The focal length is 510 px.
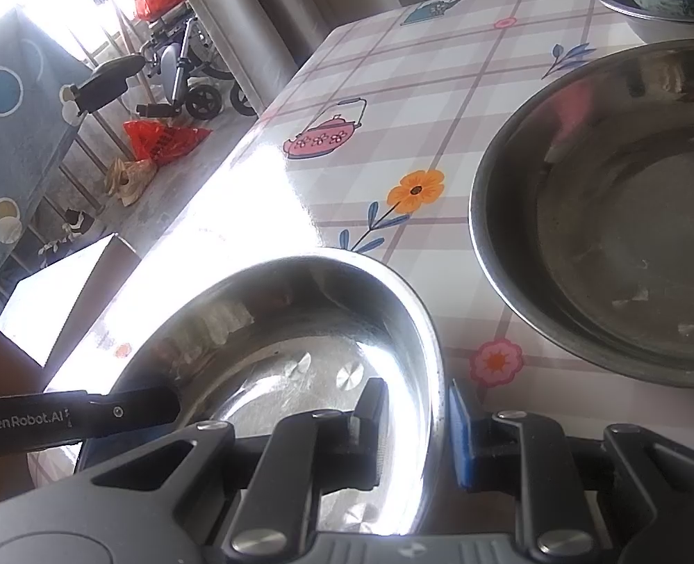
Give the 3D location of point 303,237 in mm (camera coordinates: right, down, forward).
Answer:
(-26, -27, 317)

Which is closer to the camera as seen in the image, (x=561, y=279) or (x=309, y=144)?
(x=561, y=279)

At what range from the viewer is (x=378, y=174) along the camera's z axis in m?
0.322

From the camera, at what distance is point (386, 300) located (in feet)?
0.599

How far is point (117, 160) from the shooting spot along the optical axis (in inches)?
83.88

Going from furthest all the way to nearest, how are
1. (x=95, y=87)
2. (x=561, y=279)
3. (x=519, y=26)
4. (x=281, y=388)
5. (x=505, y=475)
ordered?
(x=95, y=87)
(x=519, y=26)
(x=281, y=388)
(x=561, y=279)
(x=505, y=475)

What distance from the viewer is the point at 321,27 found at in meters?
1.558

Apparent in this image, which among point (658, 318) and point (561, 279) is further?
point (561, 279)

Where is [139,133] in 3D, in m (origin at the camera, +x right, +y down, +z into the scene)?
(-0.888, -0.610, 2.014)

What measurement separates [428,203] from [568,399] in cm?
14.2

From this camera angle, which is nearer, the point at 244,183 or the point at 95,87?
the point at 244,183

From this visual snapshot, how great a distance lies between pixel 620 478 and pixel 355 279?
0.137m

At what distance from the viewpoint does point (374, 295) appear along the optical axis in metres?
0.191

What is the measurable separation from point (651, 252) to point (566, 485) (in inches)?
6.07

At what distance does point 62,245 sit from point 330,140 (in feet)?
6.531

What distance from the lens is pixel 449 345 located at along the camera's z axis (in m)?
0.212

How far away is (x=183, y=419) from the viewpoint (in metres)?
0.226

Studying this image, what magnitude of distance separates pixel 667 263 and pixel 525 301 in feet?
0.226

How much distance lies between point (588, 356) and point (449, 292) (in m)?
0.096

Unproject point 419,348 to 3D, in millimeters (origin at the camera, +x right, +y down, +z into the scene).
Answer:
(22, 21, 160)

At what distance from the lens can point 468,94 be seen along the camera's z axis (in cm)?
33.5

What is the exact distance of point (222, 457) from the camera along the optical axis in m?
0.084

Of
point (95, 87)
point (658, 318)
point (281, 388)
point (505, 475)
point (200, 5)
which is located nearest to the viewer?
point (505, 475)
